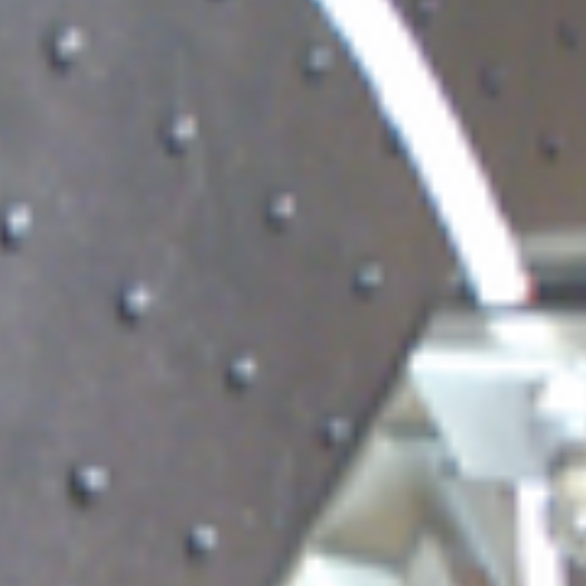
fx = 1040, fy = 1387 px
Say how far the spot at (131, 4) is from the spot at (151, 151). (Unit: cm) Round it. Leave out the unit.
2
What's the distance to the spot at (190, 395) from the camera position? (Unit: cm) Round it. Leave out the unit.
19
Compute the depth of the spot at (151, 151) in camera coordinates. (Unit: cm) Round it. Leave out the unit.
18
